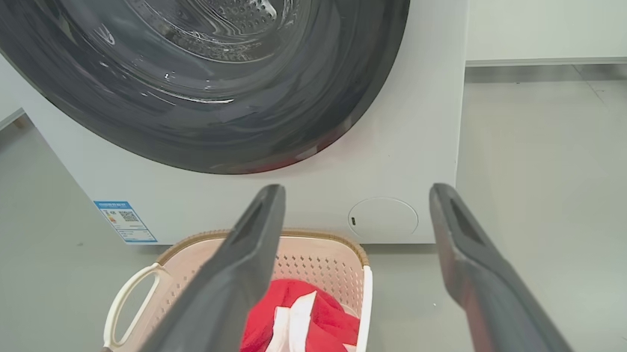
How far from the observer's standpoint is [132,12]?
1.592ft

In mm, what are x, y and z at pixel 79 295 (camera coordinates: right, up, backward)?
(-419, -217, -723)

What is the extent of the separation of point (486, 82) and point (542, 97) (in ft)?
0.59

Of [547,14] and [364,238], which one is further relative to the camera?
[547,14]

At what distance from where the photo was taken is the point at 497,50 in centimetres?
91.6

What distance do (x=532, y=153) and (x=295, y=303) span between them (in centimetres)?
62.4

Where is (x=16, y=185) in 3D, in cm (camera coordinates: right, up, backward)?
(-80.9, -2.8, -112.2)

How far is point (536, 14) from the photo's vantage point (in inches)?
33.34

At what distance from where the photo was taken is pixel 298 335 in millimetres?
419

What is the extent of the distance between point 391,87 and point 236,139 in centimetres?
20.2

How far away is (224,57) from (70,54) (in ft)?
0.58

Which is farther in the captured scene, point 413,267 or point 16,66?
point 413,267

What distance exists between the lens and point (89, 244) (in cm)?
84.1

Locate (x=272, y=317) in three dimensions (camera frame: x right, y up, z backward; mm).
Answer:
(-53, -188, -499)

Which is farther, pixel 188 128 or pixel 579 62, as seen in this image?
pixel 579 62

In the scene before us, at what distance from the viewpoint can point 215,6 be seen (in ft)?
1.53

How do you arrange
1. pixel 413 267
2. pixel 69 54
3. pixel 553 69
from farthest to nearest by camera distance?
1. pixel 553 69
2. pixel 413 267
3. pixel 69 54

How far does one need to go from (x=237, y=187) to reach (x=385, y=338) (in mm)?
309

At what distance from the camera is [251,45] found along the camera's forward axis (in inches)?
18.39

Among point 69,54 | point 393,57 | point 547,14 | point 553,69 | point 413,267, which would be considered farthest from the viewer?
point 553,69

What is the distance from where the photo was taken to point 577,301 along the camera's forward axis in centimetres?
48.3

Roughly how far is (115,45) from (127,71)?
3.3 centimetres

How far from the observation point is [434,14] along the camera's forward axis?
37.6 cm
